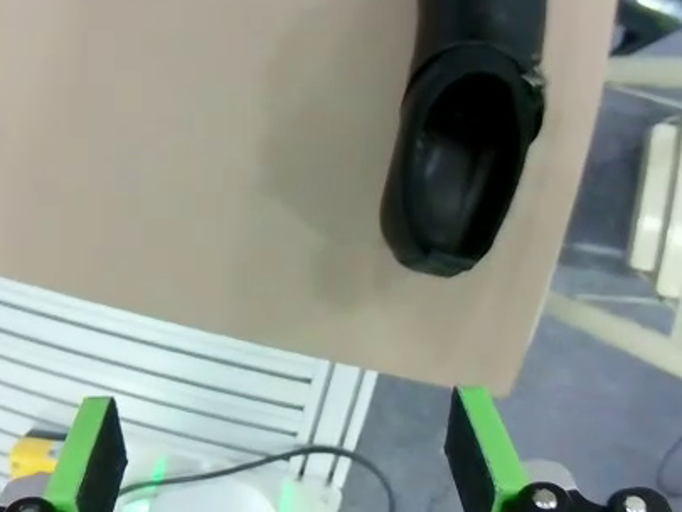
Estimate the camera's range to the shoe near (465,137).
approximately 14.8 in
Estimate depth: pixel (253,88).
approximately 15.2 in
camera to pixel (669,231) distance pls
approximately 36.5 in
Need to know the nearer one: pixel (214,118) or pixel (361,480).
pixel (214,118)
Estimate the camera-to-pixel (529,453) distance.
approximately 57.4 in
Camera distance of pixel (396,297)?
approximately 16.7 in
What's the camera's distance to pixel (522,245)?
approximately 16.5 in
